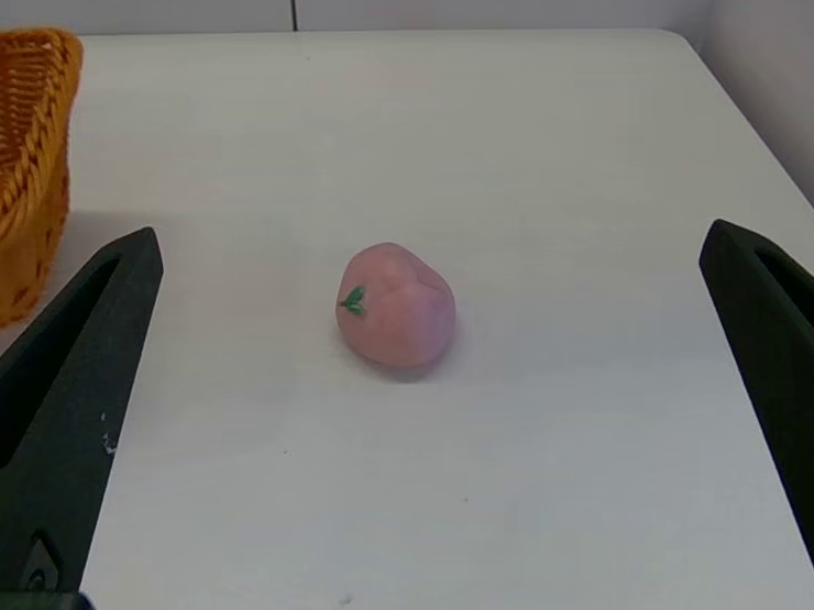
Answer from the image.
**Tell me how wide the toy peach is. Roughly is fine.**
About 6 centimetres.

